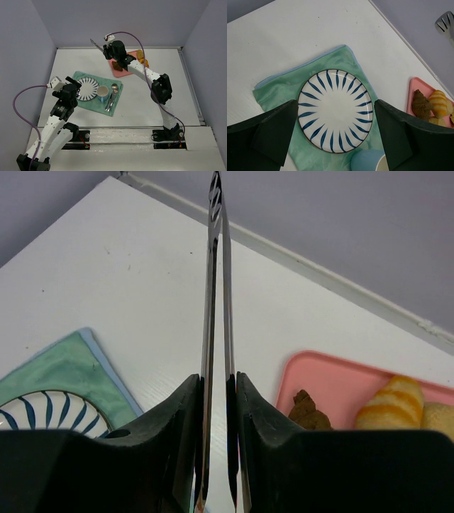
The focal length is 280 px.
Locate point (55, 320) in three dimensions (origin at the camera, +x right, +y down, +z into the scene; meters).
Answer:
(-0.252, -0.035, 0.406)

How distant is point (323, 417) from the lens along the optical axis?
304 millimetres

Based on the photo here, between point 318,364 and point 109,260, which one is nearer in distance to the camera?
point 318,364

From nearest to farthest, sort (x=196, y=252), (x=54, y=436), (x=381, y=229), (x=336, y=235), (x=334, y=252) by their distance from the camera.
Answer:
(x=54, y=436)
(x=381, y=229)
(x=336, y=235)
(x=334, y=252)
(x=196, y=252)

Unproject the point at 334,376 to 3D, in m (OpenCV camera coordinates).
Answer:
(0.135, 0.041, 0.355)

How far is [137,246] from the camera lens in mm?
455

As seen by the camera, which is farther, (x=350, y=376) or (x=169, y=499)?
(x=350, y=376)

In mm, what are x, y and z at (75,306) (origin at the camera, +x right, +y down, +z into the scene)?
(-227, -55, 414)

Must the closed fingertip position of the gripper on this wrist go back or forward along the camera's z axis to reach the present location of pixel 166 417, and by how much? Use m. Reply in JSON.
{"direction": "back", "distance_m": 0.060}

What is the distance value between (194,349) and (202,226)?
221 mm

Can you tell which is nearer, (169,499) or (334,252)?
(169,499)

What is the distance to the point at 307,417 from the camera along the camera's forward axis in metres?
0.30

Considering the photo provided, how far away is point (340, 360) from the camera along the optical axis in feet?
1.17

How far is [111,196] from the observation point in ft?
1.66

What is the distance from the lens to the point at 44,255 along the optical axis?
0.46m

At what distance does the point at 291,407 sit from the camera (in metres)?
0.34

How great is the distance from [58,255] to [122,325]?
0.18 metres

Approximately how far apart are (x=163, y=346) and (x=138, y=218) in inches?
9.74

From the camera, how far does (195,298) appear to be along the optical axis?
0.41 m

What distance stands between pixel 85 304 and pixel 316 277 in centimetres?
34.9

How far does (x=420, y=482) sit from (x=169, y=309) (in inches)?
15.58

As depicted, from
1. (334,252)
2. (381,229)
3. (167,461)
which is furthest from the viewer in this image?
(334,252)

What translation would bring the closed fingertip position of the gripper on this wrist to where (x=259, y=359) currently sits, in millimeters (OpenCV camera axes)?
(46, 1, 222)

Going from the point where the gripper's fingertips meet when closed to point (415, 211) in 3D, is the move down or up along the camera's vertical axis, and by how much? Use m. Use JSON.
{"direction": "up", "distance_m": 0.158}

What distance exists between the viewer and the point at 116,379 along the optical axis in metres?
0.36

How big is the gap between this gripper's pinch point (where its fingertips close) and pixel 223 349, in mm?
229

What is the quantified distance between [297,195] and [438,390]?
0.988 feet
